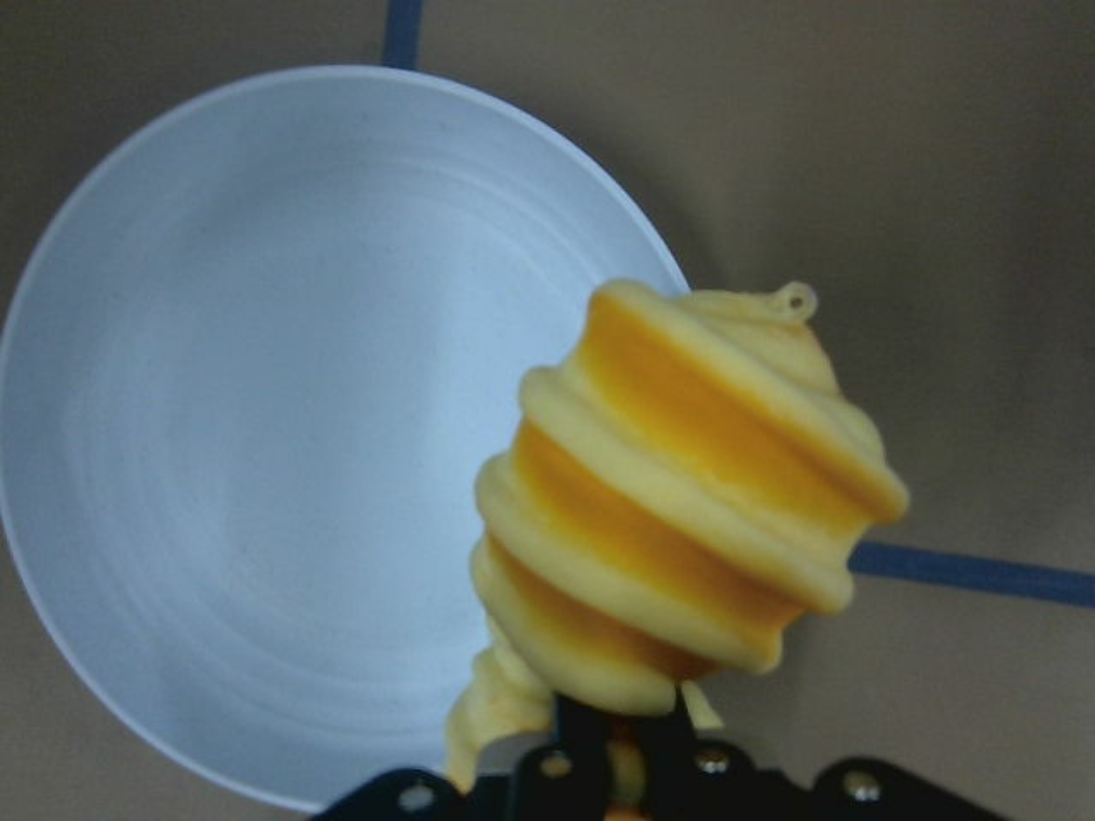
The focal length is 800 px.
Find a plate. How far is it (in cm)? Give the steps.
Pixel: (279, 320)
Opposite edges: (127, 724), (454, 84)
Size in pixels = √((454 - 127)² + (724 - 84)²) = 719 px
Physical size ≈ 20.0 cm
Distance = focal length × physical size / size in pixels = 800 × 20.0 / 719 = 22.3 cm
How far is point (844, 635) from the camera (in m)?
0.24
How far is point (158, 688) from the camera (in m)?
0.23
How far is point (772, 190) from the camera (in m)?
0.23
